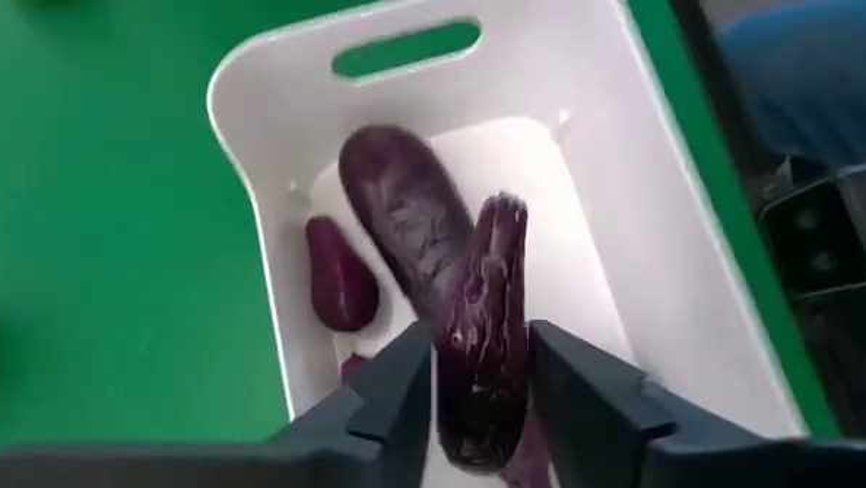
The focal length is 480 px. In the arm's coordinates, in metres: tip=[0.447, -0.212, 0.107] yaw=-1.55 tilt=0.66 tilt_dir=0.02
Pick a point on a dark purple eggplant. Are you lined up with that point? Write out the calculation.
Dark purple eggplant: at (485, 344)
Going straight down, the gripper lands at: (478, 350)
Offset right in the picture ~ 0.001 m
Offset up in the picture ~ -0.001 m
Picture right, in the arm's axes = (cos(yaw), sin(yaw)) = (cos(-1.55), sin(-1.55)) = (0.021, -1.000)
Picture up, in the arm's axes = (-sin(yaw), cos(yaw)) = (1.000, 0.021)
Move = offset right * picture right + offset up * picture up = 0.001 * (0.021, -1.000) + (-0.001) * (1.000, 0.021) = (-0.001, -0.001) m
Target = tip + move = (0.447, -0.212) + (-0.001, -0.001) = (0.446, -0.213) m
Distance to move = sqrt((-0.001)**2 + (-0.001)**2) = 0.001 m
Lined up (within 0.02 m)? 0.001 < 0.02, so yes
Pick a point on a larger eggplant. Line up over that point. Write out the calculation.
Larger eggplant: at (400, 219)
Going straight down, the gripper lands at: (478, 350)
Offset right in the picture ~ -0.023 m
Offset up in the picture ~ 0.057 m
Picture right, in the arm's axes = (cos(yaw), sin(yaw)) = (cos(-1.55), sin(-1.55)) = (0.021, -1.000)
Picture up, in the arm's axes = (-sin(yaw), cos(yaw)) = (1.000, 0.021)
Move = offset right * picture right + offset up * picture up = -0.023 * (0.021, -1.000) + 0.057 * (1.000, 0.021) = (0.057, 0.024) m
Target = tip + move = (0.447, -0.212) + (0.057, 0.024) = (0.504, -0.188) m
Distance to move = sqrt(0.057**2 + 0.024**2) = 0.062 m
Lined up already (within 0.02 m)? 0.062 >= 0.02, so no
